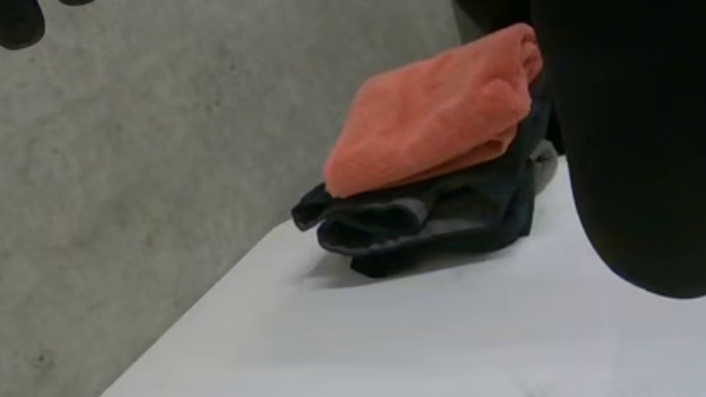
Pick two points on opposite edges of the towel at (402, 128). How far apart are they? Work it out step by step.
True span ≈ 20.0 cm
Endpoints: (329, 155), (532, 81)
Span in the image = √((532 - 329)² + (155 - 81)²) = 216 px
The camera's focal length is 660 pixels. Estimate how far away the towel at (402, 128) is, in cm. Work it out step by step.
Depth = focal length × true span / span in the image = 660 × 20.0 / 216 = 61.1 cm
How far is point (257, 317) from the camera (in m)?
0.731
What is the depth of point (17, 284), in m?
0.698
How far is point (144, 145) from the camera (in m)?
0.862
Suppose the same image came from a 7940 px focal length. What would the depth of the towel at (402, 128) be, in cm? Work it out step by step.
Depth = focal length × true span / span in the image = 7940 × 20.0 / 216 = 735.2 cm
